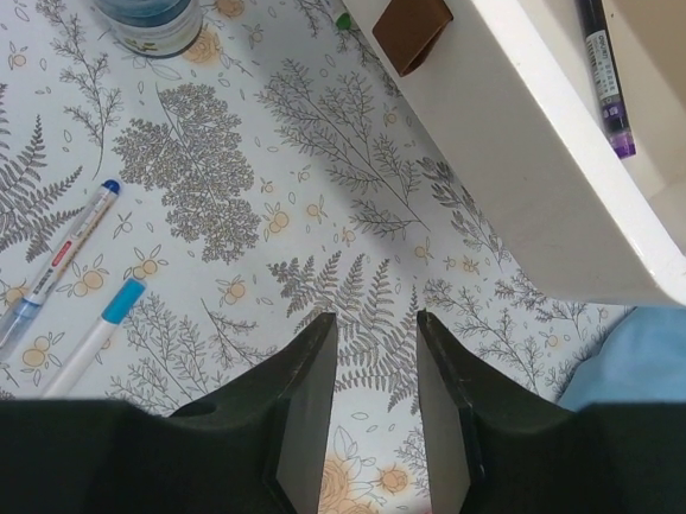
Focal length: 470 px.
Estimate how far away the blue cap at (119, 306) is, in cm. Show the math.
True span ≈ 3.2 cm
Edge pixels: (108, 322), (139, 281)
Span in the image = sqrt((139 - 108)^2 + (322 - 281)^2) = 51 px
Distance = focal length * true span / span in the image = 470 * 3.2 / 51 = 29.5 cm
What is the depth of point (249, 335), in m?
0.332
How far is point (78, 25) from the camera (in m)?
0.321
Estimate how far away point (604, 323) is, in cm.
39.6
